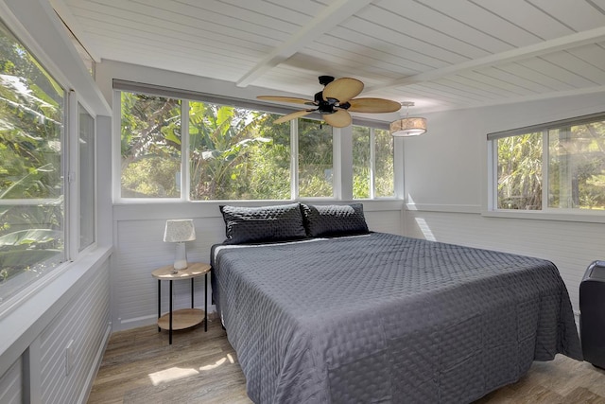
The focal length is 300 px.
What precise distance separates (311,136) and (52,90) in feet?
8.66

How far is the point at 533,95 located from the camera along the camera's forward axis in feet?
10.0

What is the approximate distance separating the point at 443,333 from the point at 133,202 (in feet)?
8.65

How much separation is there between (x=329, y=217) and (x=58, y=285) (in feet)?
7.60

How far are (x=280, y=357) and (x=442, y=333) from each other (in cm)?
75

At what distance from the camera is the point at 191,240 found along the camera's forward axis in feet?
8.81

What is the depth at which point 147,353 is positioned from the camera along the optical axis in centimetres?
225

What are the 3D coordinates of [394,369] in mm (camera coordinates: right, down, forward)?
(376, 682, 1213)

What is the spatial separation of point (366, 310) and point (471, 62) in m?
2.21

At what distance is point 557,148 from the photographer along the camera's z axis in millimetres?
3088

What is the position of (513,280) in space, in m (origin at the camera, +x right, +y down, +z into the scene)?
(1.22, 0.45, 1.72)

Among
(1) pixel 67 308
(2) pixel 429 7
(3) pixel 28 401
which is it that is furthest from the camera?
(2) pixel 429 7

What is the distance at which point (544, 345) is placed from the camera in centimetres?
182

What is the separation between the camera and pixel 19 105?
122cm

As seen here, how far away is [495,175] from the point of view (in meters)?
3.63

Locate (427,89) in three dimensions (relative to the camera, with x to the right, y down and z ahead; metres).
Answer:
(1.33, -1.20, 3.17)

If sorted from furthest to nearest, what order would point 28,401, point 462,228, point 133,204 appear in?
point 462,228 → point 133,204 → point 28,401

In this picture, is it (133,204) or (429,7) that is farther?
(133,204)

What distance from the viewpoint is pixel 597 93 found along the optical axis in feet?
8.89

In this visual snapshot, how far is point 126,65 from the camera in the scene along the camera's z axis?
103 inches

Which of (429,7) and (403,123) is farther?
(403,123)

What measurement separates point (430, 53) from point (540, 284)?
175 cm

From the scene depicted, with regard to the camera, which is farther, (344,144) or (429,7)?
(344,144)
